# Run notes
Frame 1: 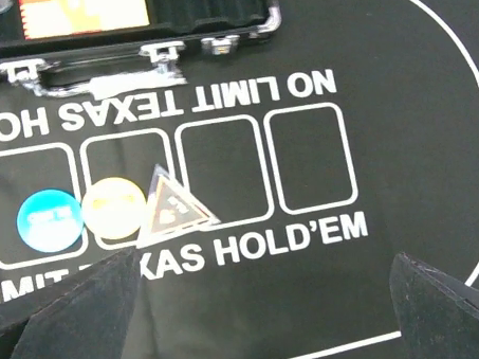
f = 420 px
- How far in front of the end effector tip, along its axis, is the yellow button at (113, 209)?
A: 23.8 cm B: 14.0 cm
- B
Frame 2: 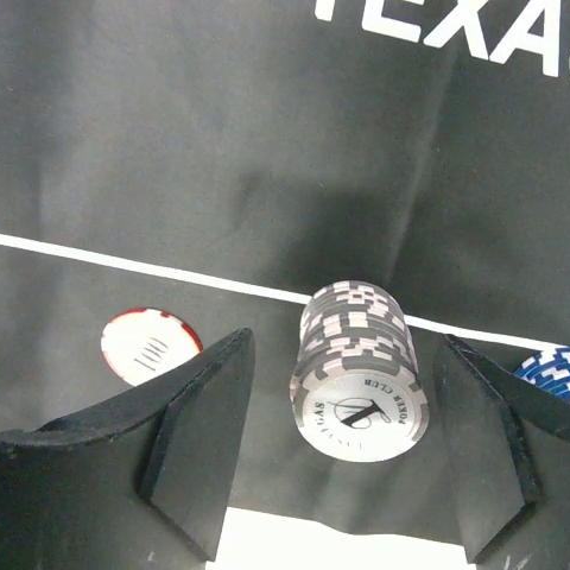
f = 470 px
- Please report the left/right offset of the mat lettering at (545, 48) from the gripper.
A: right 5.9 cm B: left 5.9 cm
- A
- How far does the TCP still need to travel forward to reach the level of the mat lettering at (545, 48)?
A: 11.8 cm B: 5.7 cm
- B
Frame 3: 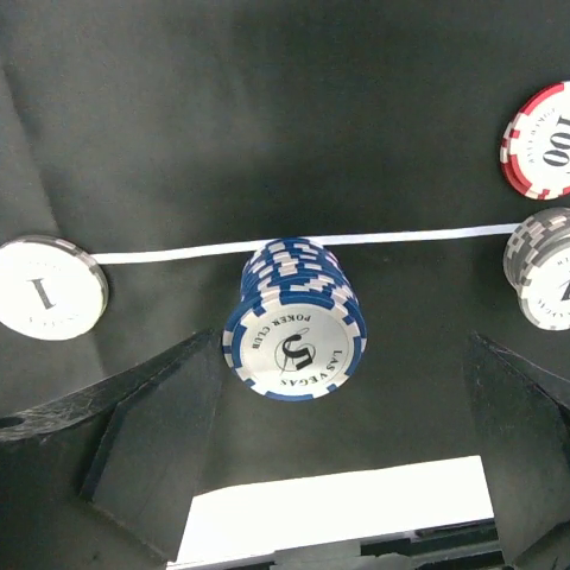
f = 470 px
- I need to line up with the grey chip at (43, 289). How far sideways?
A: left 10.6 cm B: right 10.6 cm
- A
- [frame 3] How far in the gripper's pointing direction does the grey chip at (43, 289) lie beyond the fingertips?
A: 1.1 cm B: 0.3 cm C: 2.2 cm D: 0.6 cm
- C
